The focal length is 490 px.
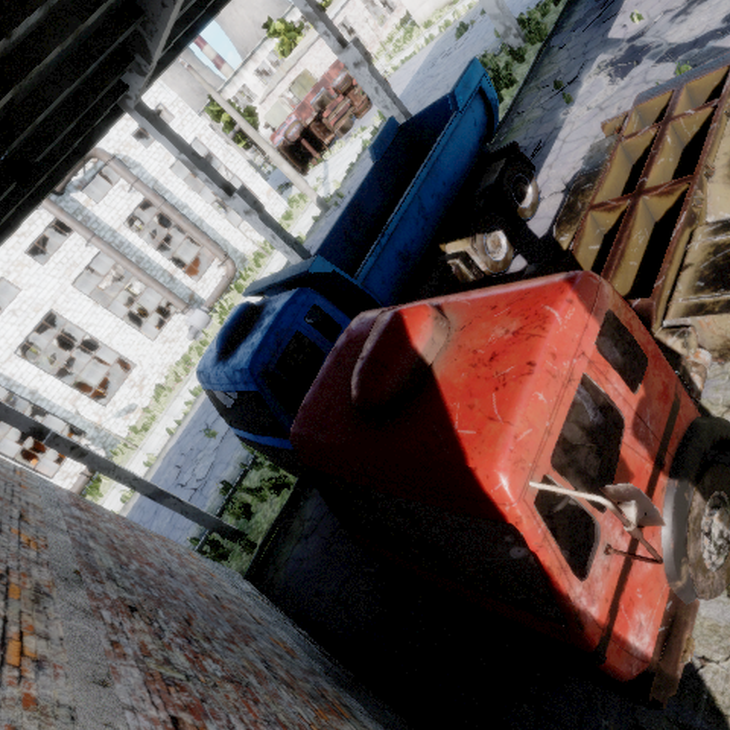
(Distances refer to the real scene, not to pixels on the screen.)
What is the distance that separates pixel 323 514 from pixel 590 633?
7307mm

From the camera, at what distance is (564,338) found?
3.23 meters

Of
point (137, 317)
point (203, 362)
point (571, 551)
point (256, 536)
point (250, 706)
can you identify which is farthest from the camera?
point (137, 317)

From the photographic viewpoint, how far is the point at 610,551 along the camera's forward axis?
332 centimetres

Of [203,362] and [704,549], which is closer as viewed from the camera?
[704,549]

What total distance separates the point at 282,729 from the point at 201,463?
13.6 m

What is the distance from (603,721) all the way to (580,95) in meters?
14.0

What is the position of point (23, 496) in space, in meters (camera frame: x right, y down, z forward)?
(-4.72, 1.82, 6.48)

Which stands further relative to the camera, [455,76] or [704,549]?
[455,76]

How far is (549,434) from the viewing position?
120 inches

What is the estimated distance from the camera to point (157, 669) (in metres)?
3.53

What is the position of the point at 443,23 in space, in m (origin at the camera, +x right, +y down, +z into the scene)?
(4.82, -21.34, 31.27)

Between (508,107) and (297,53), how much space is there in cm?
3758

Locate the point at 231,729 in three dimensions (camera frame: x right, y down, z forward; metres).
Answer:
(-0.93, 2.54, 3.29)

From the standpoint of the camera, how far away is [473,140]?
34.2 ft

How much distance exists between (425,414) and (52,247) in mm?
46885

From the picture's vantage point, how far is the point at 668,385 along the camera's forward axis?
3.94m

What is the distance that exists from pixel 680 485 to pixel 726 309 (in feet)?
7.19

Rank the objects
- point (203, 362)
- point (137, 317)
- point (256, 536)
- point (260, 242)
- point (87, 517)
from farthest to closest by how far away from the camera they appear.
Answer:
point (137, 317) > point (260, 242) > point (256, 536) > point (203, 362) > point (87, 517)

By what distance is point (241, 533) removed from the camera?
38.7ft

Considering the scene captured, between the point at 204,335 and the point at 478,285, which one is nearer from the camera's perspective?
the point at 478,285

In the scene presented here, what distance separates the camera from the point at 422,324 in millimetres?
3899

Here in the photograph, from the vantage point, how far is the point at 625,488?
9.00 ft
